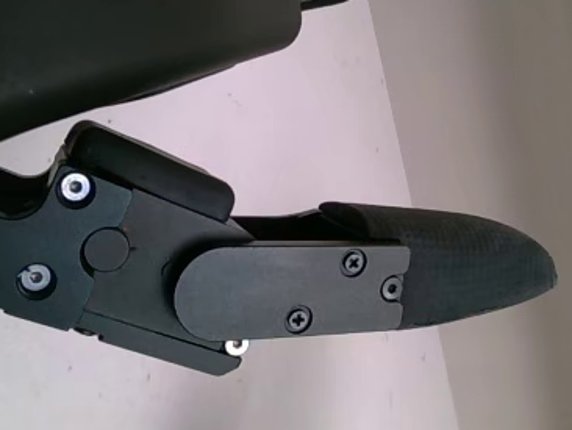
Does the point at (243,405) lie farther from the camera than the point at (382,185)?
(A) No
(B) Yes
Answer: A
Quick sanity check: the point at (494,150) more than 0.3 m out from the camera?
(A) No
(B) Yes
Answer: B
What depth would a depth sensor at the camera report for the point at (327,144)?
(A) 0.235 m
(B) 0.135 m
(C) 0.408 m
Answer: C
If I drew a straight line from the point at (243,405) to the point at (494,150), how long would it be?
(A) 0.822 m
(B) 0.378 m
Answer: B
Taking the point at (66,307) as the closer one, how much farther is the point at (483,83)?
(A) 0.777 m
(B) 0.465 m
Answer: B
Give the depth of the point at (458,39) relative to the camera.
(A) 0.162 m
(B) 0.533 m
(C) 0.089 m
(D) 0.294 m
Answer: B
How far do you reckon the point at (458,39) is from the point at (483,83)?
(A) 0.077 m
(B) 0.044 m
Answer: B
